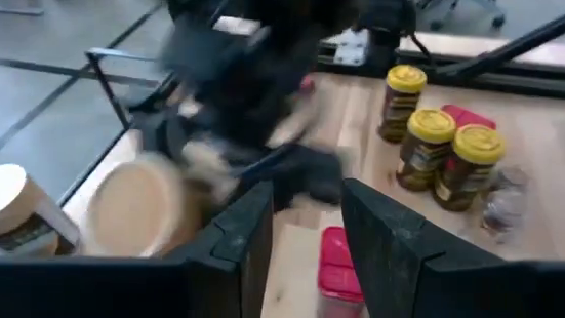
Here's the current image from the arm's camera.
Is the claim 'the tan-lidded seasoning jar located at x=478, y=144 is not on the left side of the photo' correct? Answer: yes
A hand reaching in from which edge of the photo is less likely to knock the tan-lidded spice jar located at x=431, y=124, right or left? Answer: left
